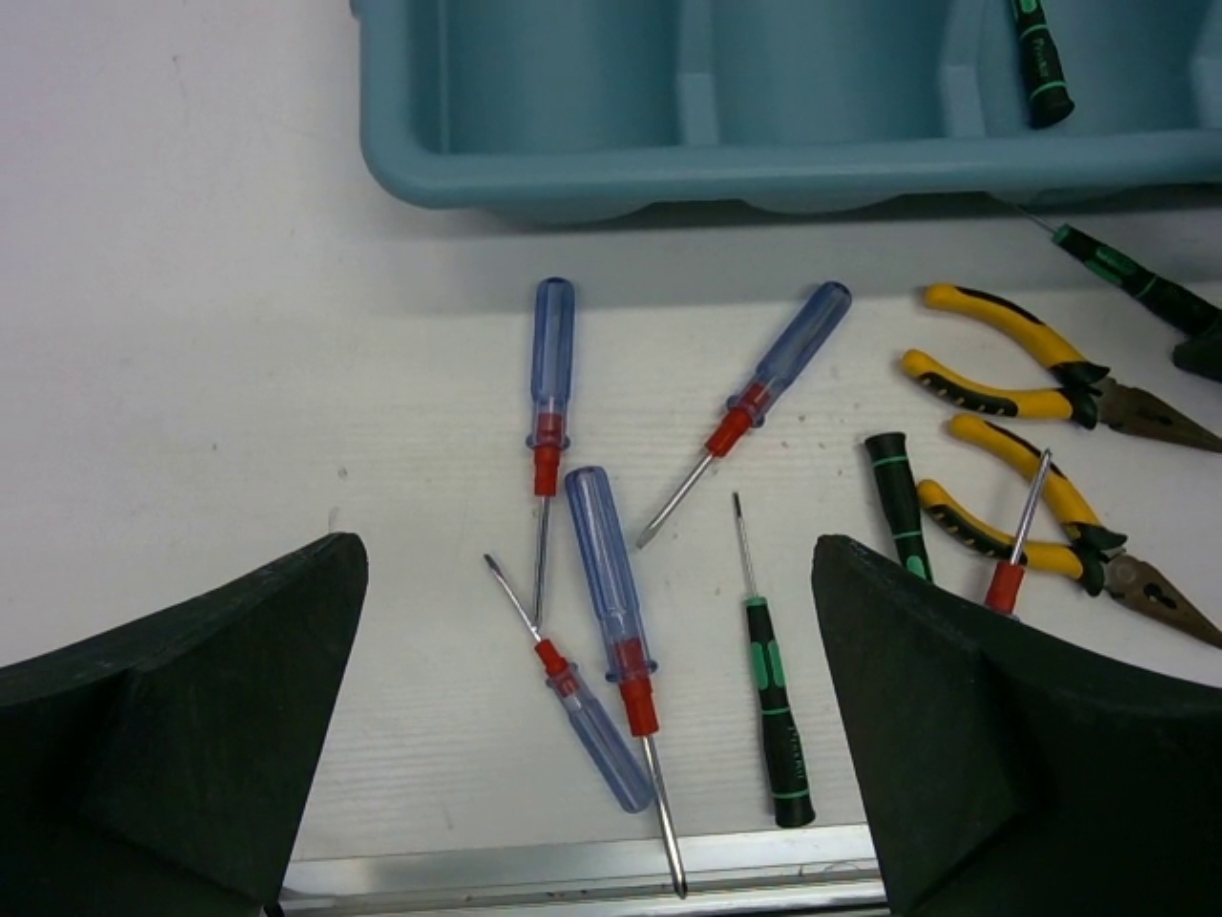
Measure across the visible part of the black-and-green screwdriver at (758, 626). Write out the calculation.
True span ≈ 14.6 cm
Edges: (733, 495), (797, 826)
Apparent span = √((797 - 733)² + (826 - 495)²) = 337 px
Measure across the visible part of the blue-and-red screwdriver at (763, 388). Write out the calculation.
True span ≈ 15.8 cm
Edges: (638, 546), (845, 286)
Apparent span = √((845 - 638)² + (546 - 286)²) = 332 px
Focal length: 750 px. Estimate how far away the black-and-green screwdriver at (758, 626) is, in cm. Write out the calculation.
Distance from the camera = focal length × true span / apparent span = 750 × 14.6 / 337 = 32.5 cm
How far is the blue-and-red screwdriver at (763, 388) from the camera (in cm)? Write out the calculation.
Distance from the camera = focal length × true span / apparent span = 750 × 15.8 / 332 = 35.7 cm
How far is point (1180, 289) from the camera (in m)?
0.36
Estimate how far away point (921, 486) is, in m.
0.35
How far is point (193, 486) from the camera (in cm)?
34.2
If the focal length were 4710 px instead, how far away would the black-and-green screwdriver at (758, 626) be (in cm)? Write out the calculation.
Distance from the camera = focal length × true span / apparent span = 4710 × 14.6 / 337 = 204.1 cm
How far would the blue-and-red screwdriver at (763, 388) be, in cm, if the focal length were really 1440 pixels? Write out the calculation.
Distance from the camera = focal length × true span / apparent span = 1440 × 15.8 / 332 = 68.5 cm
